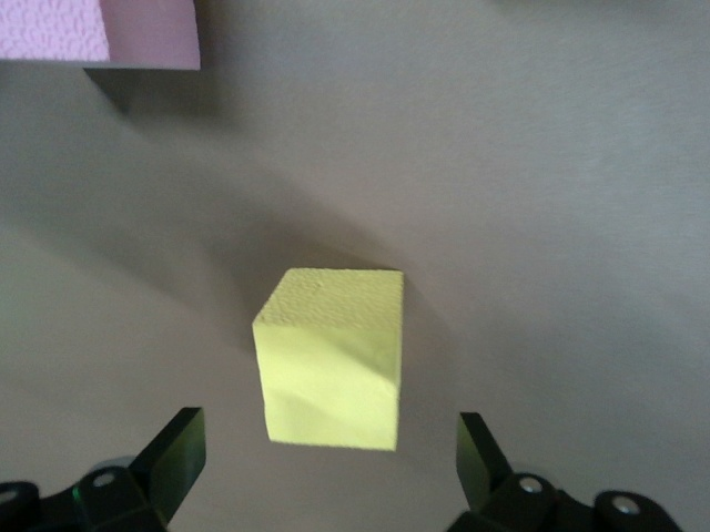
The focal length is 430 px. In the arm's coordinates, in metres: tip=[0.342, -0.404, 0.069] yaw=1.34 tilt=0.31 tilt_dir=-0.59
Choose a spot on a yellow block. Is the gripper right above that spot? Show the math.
Yellow block: pixel (330, 357)
Spot straight below the gripper: (339, 401)
Error right in the image ≈ -0.003 m
Error up in the image ≈ 0.021 m
Image right, in the arm's axes = (cos(yaw), sin(yaw)) = (cos(1.34), sin(1.34)) = (0.229, 0.973)
Image up, in the arm's axes = (-sin(yaw), cos(yaw)) = (-0.973, 0.229)
Move = error right × image right + error up × image up = -0.003 × (0.229, 0.973) + 0.021 × (-0.973, 0.229) = (-0.021, 0.002) m
Goal = tip + move = (0.342, -0.404) + (-0.021, 0.002) = (0.321, -0.402) m
Distance to move = √((-0.021)² + 0.002²) = 0.021 m
Lined up (within 0.02 m)? 0.021 ≥ 0.02, so no
